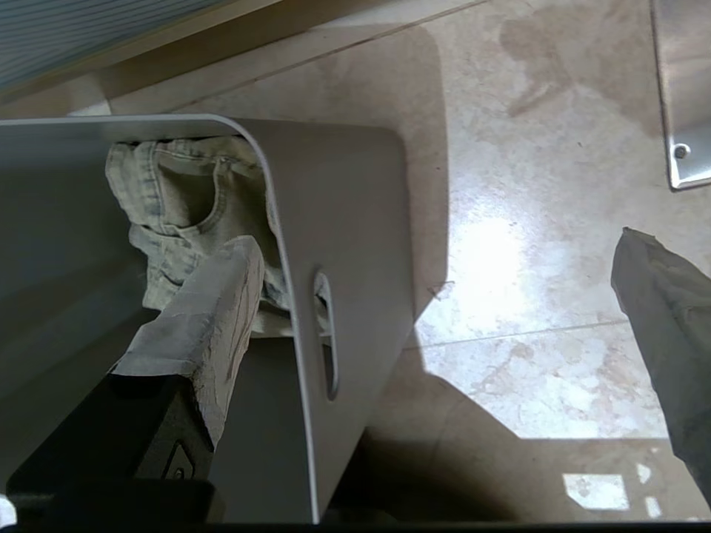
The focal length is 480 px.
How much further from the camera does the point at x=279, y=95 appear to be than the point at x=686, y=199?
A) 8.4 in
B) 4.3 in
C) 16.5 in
B) 4.3 in
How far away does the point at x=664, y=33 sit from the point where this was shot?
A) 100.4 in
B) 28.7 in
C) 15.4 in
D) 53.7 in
C) 15.4 in
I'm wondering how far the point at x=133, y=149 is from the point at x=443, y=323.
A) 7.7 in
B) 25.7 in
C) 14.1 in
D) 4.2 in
C) 14.1 in
